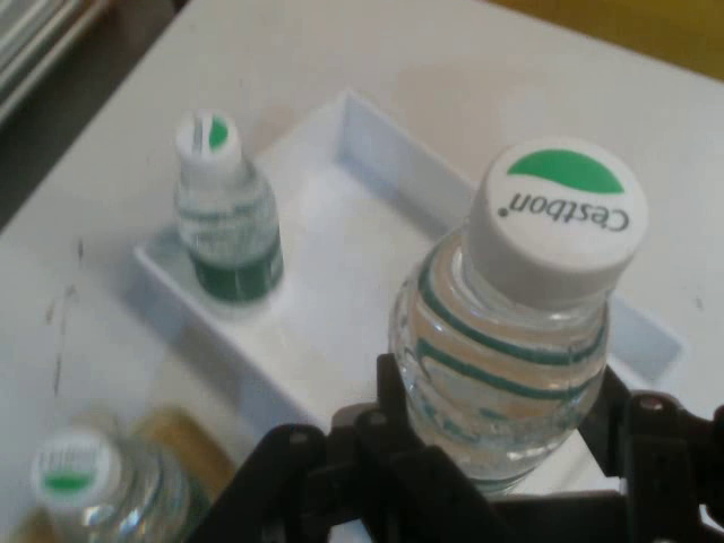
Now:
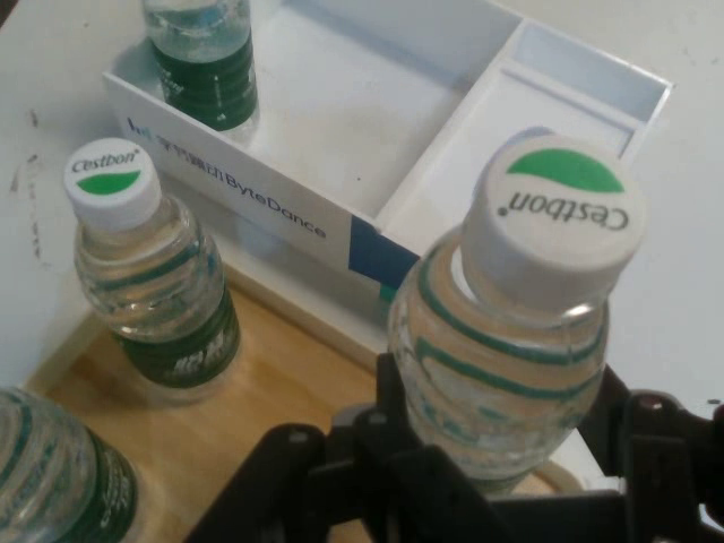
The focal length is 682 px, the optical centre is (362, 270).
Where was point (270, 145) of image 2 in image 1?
[289, 310]
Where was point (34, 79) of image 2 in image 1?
[88, 207]
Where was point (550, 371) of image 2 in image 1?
moved
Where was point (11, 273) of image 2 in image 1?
[30, 408]
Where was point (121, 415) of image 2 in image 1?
out of view
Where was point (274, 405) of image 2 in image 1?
out of view
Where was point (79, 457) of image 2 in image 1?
out of view
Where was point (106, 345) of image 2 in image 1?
hidden
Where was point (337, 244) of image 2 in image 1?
hidden
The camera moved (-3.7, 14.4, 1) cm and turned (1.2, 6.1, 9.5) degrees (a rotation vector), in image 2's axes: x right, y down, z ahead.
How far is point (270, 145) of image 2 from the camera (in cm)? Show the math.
In image 1: (289, 310)
Lens distortion: small
Corrected for the turn = (289, 310) rotated by (-1.2, -6.1, -9.5) degrees = (224, 343)
Shift in y = 343 - 145 = 198 px
Pixels from centre = 343 - 270 = 73 px
Depth = (focal length · move down - pixels from centre · move ahead) / shift = (682 · 14.4 - 73 · 1) / 198 = (9820.8 - 73) / 198 = 9747.8 / 198 = 49.2 cm
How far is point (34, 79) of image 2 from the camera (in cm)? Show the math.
In image 1: (88, 207)
Lens distortion: small
Corrected for the turn = (88, 207) rotated by (-1.2, -6.1, -9.5) degrees = (-6, 273)
Shift in y = 273 - 79 = 194 px
Pixels from centre = 273 - 270 = 3 px
Depth = (focal length · move down - pixels from centre · move ahead) / shift = (682 · 14.4 - 3 · 1) / 194 = (9820.8 - 3) / 194 = 9817.8 / 194 = 50.6 cm
